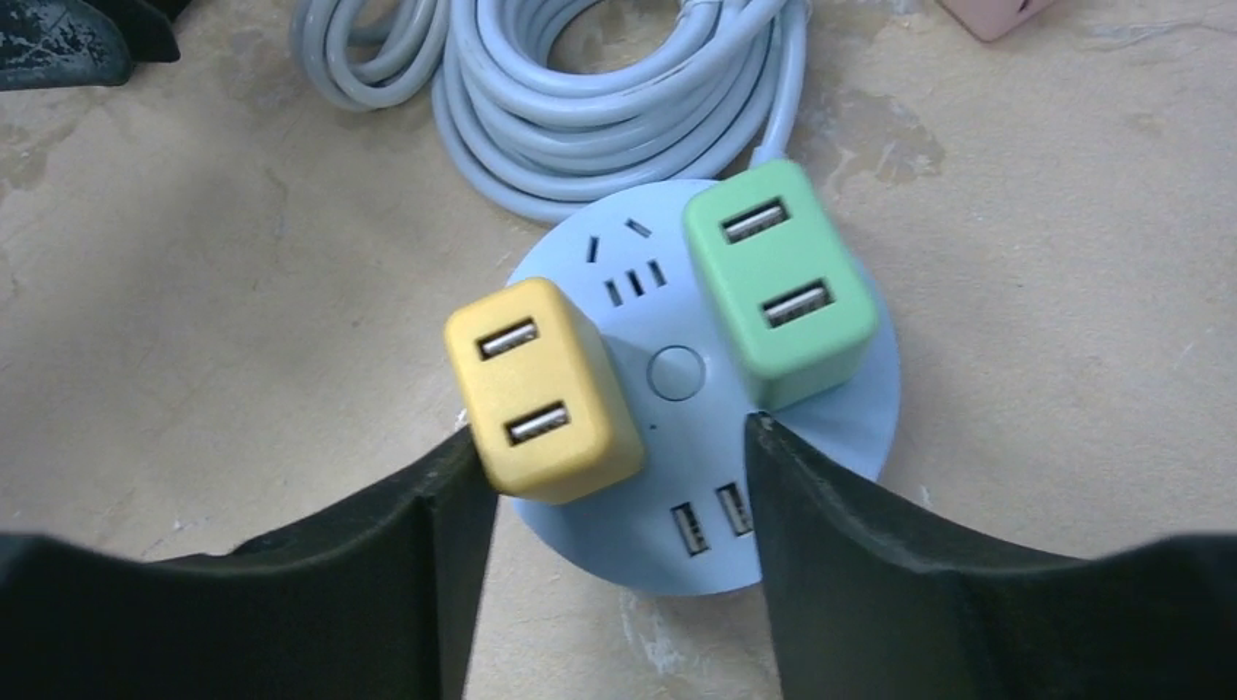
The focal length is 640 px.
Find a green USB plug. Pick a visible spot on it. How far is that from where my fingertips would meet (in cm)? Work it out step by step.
Where the fingertips would meet: pixel (623, 425), depth ~ 15.0 cm
Green USB plug: pixel (784, 285), depth ~ 11.8 cm
Forward = object depth - fingertip depth = 11.8 - 15.0 = -3.2 cm
Right of the fingertips ~ 3.0 cm
Down from the fingertips ~ -2.9 cm
Straight-line distance = sqrt(forward**2 + right**2 + down**2) = sqrt((-3.2)**2 + 3.0**2 + (-2.9)**2) = 5.3 cm
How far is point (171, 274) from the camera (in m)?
0.236
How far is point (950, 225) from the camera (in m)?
0.185
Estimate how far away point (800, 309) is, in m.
0.119
